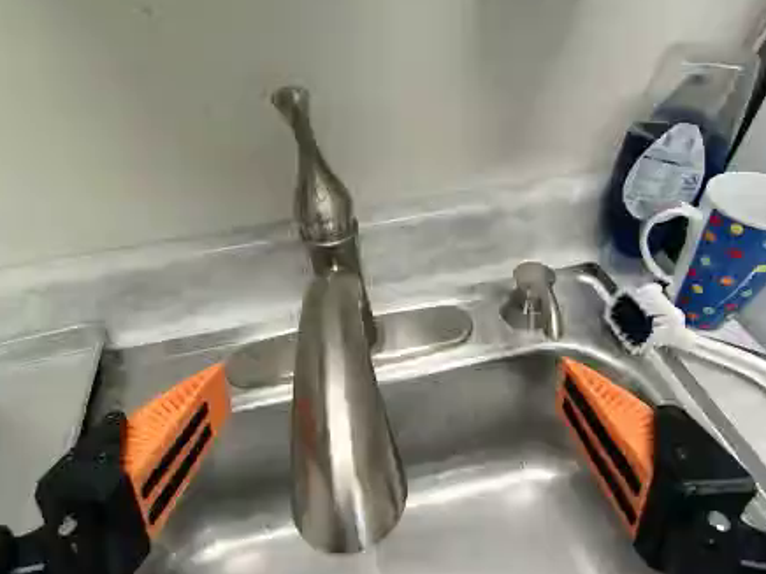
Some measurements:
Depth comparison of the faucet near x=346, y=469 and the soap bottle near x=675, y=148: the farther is the soap bottle.
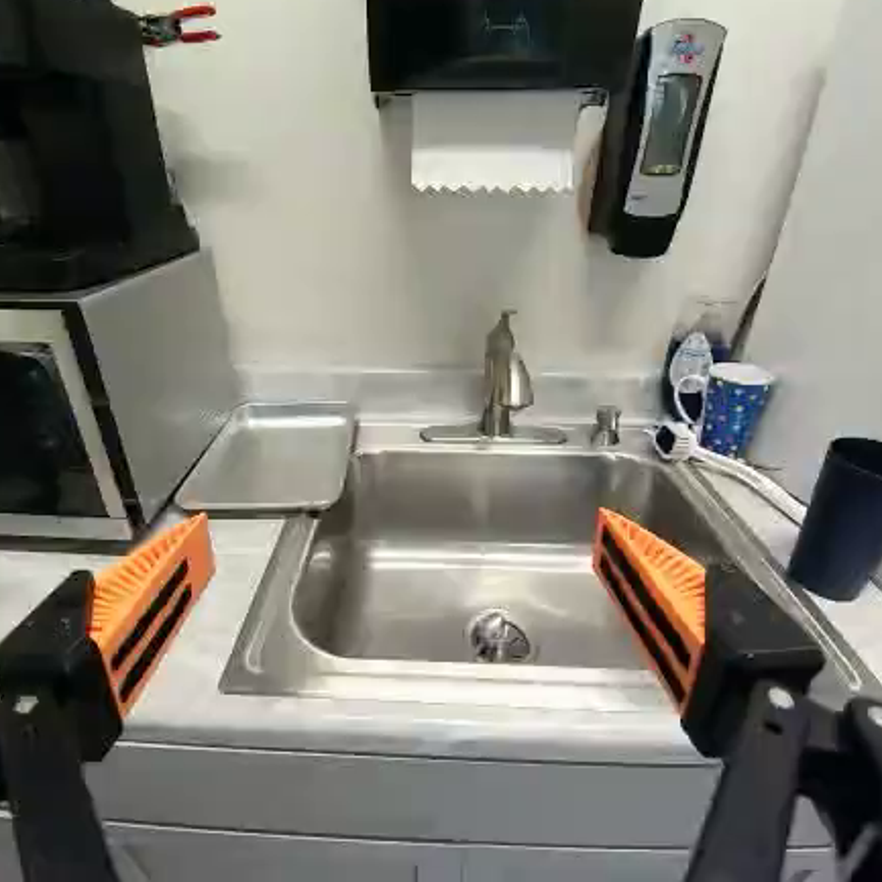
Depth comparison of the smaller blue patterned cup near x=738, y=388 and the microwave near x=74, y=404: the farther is the smaller blue patterned cup.
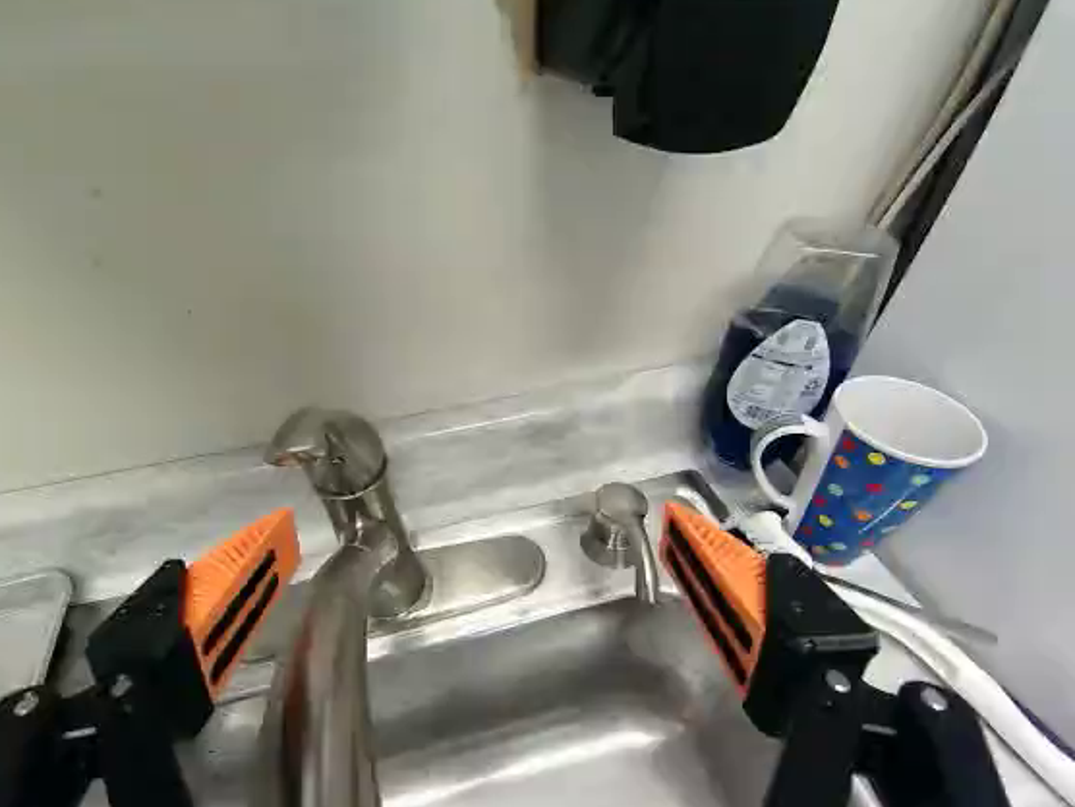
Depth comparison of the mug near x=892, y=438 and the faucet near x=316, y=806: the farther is the mug.
